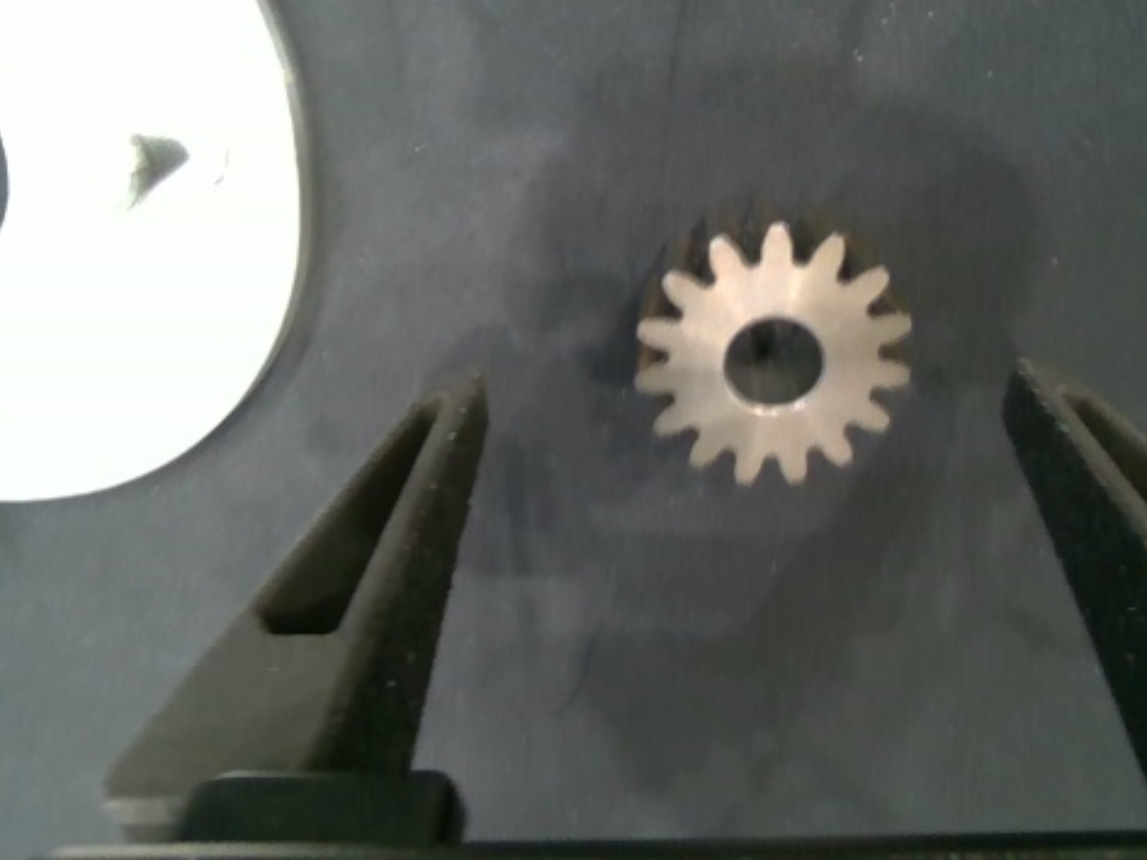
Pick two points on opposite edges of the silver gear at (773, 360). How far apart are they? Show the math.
Physical size ≈ 3.7 cm
Opposite edges: (773, 224), (773, 455)
Size in the image = 455 - 224 = 231 px
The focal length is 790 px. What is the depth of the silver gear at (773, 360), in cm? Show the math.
Depth = focal length · physical size / size in the image = 790 · 3.7 / 231 = 12.7 cm
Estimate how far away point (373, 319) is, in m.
0.14
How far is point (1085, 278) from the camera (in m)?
0.14
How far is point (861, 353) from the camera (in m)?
0.12
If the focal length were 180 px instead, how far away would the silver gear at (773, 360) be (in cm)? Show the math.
Depth = focal length · physical size / size in the image = 180 · 3.7 / 231 = 2.9 cm
